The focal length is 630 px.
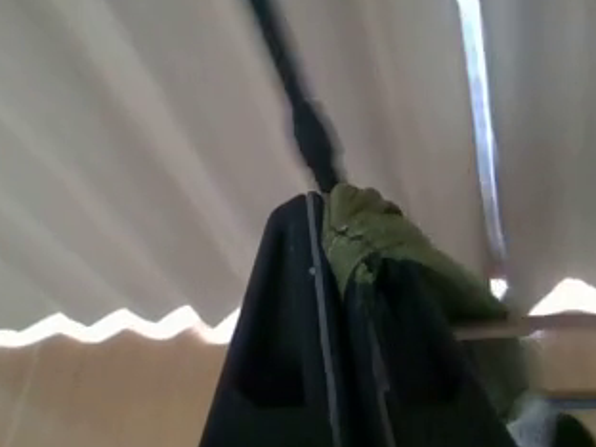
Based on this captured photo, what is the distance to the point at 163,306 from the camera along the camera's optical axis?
1340 millimetres

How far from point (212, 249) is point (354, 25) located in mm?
519

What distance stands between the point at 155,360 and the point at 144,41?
2.858 ft

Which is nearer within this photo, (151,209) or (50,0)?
(50,0)

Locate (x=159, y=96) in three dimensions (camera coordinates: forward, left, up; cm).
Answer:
(79.8, 17.8, 16.3)

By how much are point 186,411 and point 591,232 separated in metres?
0.862

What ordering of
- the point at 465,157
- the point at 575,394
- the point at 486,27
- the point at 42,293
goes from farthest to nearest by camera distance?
1. the point at 42,293
2. the point at 575,394
3. the point at 465,157
4. the point at 486,27

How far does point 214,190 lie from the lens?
96.1cm

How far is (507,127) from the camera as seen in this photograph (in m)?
0.805

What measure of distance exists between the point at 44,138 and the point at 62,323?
2.352 feet

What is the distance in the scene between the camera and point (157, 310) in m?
1.351

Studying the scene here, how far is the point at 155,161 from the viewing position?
0.927m

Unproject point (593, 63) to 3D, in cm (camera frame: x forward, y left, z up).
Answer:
(72.6, -33.6, 18.3)

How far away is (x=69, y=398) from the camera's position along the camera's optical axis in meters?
1.430

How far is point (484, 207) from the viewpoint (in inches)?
37.15

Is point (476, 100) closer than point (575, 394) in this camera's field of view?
Yes

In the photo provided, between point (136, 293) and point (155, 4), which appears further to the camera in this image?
point (136, 293)

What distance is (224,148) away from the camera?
881mm

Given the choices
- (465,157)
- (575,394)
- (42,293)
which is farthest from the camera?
(42,293)

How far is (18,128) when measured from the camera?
89.6 centimetres

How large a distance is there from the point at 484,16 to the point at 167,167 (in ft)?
1.617

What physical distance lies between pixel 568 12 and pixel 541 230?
0.392 metres

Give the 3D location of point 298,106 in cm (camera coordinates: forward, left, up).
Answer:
(45.1, 0.0, 8.5)
